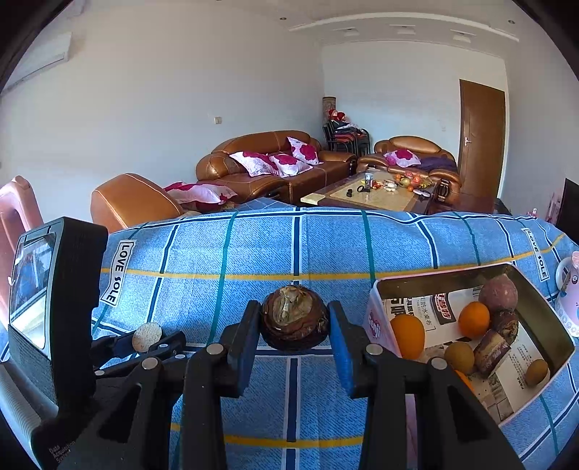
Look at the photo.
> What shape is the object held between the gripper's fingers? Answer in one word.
Round
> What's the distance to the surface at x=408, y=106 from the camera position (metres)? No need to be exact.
2.9 m
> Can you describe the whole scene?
A dark gripper holds a round, dark brown object above a table covered with a blue checked cloth. On the right is a box containing orange and brown fruit-like items. Behind the table is a living room with brown leather sofas, patterned cushions, a low table and a brown door.
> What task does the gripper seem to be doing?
Picking up or moving a fruit-like item
